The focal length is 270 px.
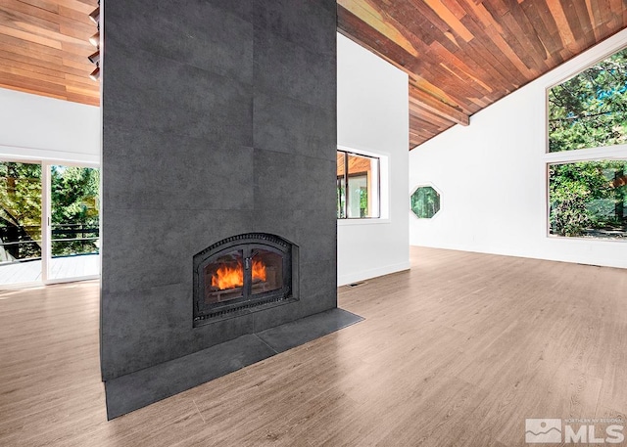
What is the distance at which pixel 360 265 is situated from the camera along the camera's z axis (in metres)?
4.29

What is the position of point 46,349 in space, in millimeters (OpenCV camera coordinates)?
(-2190, 1037, 2215)

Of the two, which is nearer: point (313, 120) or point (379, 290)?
point (313, 120)

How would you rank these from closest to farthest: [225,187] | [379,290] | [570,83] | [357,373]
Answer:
[357,373] → [225,187] → [379,290] → [570,83]

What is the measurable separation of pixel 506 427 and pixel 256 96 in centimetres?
286

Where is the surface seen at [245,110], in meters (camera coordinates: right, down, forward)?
(-0.60, -1.00, 2.38)

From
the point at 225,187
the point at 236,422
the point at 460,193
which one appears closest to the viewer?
the point at 236,422

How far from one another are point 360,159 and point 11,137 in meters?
5.14

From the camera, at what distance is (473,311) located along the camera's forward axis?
2.96 metres

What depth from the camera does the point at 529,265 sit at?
5477mm

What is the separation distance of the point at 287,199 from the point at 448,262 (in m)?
4.57

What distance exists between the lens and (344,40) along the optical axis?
156 inches

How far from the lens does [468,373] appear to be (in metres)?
1.83

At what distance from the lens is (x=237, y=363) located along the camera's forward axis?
1967 millimetres

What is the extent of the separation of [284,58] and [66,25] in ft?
7.74

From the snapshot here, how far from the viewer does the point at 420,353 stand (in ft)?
6.87

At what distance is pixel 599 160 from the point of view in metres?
5.46

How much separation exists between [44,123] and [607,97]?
10.1 metres

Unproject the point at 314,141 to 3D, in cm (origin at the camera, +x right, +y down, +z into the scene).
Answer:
(2, -88, 290)

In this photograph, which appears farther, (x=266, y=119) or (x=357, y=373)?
(x=266, y=119)

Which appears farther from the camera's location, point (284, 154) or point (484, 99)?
point (484, 99)

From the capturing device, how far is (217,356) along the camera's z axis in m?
2.07

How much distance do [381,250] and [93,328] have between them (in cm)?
392
